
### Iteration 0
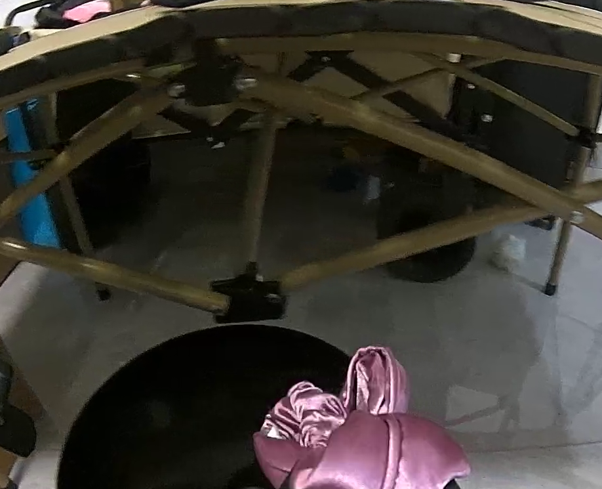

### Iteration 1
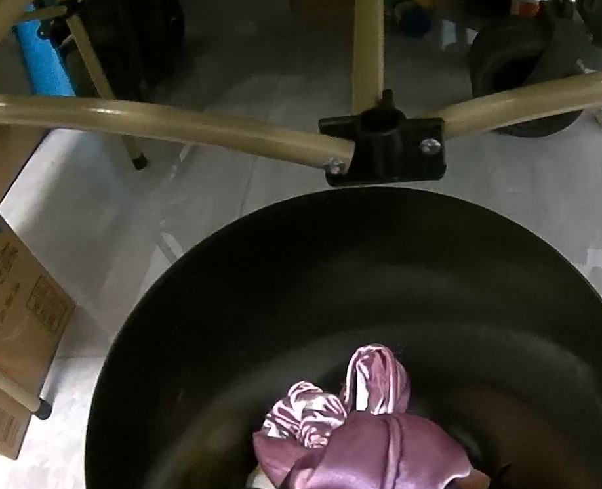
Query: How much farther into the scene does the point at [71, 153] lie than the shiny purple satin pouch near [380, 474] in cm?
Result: 77.3
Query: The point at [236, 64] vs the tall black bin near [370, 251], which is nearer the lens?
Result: tall black bin near [370, 251]
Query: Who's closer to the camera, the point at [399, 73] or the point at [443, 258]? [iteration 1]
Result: point at [443, 258]
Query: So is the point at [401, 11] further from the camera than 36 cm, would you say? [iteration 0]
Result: no
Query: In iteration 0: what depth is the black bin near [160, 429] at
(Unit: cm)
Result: 36.2
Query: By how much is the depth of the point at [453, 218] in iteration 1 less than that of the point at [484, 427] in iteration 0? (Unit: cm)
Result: 34.5
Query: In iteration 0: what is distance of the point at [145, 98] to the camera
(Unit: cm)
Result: 25.9
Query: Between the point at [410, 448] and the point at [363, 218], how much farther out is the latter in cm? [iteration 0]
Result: 93.1
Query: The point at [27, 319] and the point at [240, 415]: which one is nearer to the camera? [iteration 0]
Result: point at [240, 415]
